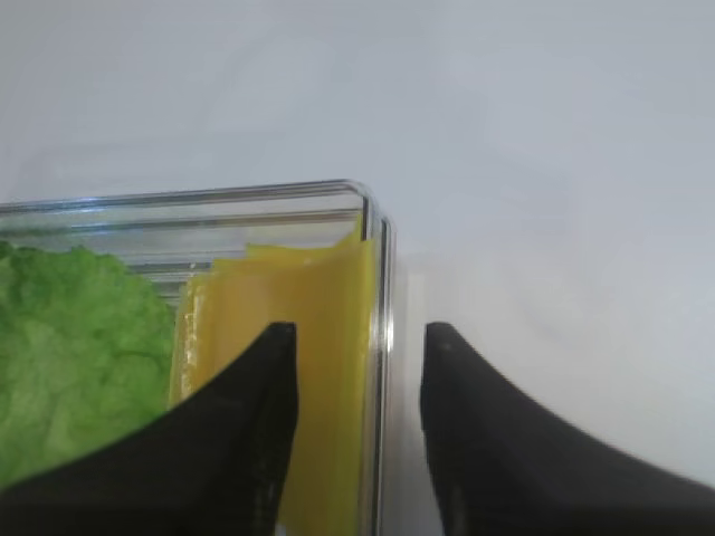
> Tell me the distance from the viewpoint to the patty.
This photo doesn't show any patty.
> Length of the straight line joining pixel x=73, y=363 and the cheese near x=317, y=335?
approx. 11 centimeters
